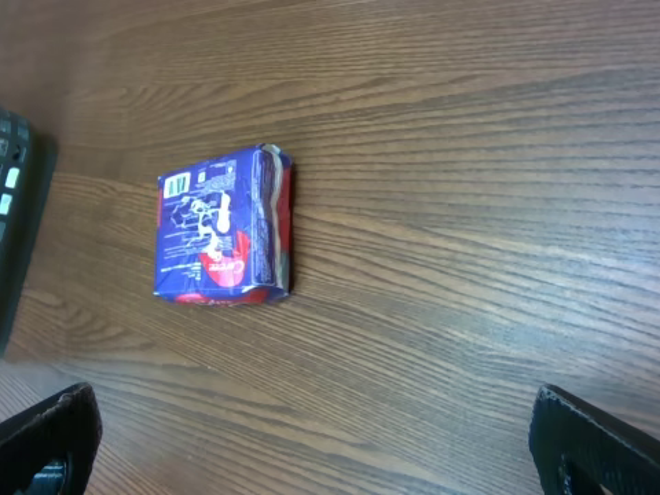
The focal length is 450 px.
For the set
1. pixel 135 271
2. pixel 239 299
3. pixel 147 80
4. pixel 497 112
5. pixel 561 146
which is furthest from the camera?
pixel 147 80

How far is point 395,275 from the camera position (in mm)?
339

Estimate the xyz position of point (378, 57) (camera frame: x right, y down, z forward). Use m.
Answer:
(0.042, -0.164, 0.383)

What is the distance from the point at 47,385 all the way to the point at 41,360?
0.04 metres

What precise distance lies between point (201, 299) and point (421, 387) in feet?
0.60

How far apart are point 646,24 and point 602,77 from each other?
39 millimetres

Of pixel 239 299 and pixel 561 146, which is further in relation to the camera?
pixel 239 299

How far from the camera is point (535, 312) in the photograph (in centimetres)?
28.9

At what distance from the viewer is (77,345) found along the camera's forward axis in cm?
51.8

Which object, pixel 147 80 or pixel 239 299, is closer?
pixel 239 299

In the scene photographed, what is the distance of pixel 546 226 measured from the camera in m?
0.29

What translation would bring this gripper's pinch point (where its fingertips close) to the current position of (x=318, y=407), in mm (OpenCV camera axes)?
(-5, 92, 256)

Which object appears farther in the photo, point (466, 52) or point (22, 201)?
point (22, 201)

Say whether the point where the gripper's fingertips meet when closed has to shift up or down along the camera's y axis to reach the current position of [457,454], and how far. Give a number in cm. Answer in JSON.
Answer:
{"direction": "down", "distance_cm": 10.2}

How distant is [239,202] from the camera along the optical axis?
355 millimetres

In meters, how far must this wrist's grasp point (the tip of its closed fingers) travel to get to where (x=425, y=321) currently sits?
0.24

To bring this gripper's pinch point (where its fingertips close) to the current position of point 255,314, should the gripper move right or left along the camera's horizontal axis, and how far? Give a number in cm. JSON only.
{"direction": "left", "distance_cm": 6.3}

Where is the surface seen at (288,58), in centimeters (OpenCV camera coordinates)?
(-4.2, -18.6, 43.5)

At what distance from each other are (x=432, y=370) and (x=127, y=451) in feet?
1.09

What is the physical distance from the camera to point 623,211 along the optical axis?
27.5 cm

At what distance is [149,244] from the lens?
1.597ft

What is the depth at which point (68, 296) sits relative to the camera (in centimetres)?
54.6

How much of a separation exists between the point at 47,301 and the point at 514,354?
0.56 meters

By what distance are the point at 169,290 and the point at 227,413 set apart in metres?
0.12

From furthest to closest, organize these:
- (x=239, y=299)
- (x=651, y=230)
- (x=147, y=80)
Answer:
1. (x=147, y=80)
2. (x=239, y=299)
3. (x=651, y=230)

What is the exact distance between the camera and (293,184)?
1.320 ft

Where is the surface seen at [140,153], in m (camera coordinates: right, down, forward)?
(-0.227, -0.113, 0.524)
